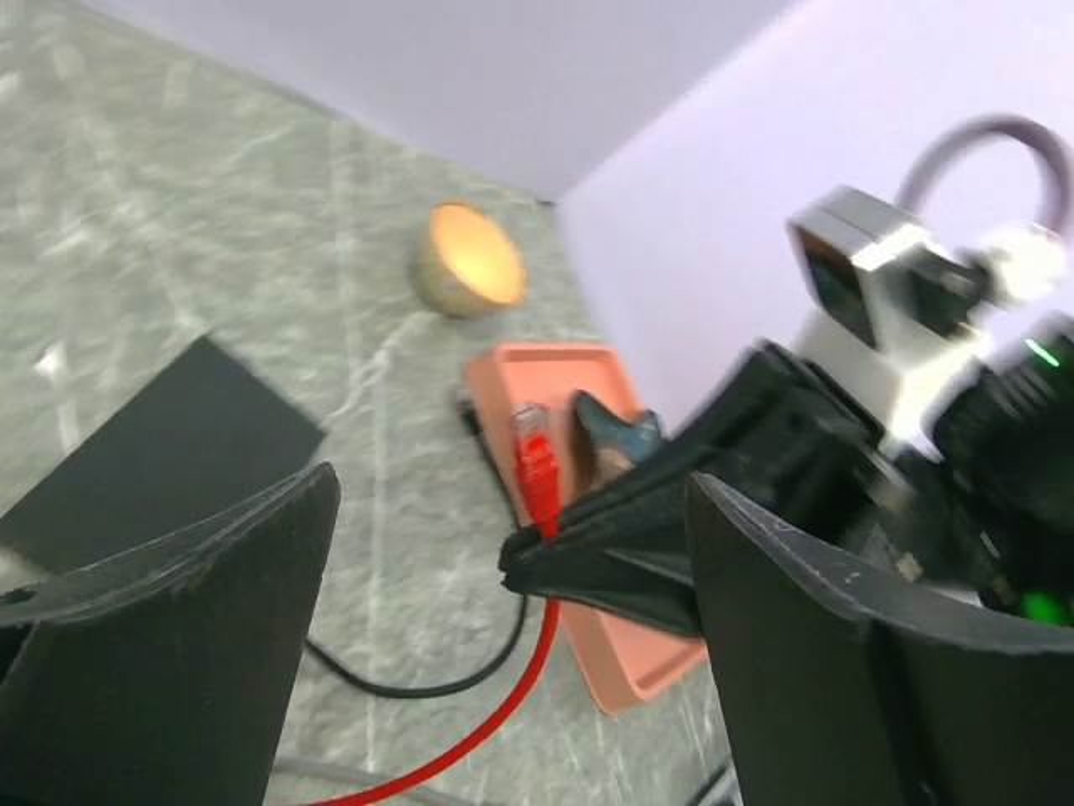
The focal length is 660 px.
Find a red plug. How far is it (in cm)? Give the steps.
Location: (534, 457)
Endpoints: (516, 473), (557, 469)
Span in the image = √((557 − 516)² + (473 − 469)²) = 41 px
True span ≈ 1.4 cm
Depth = focal length × true span ÷ span in the image = 660 × 1.4 ÷ 41 = 22.5 cm
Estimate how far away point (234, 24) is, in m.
0.542
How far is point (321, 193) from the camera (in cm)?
58.0
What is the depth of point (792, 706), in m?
0.086
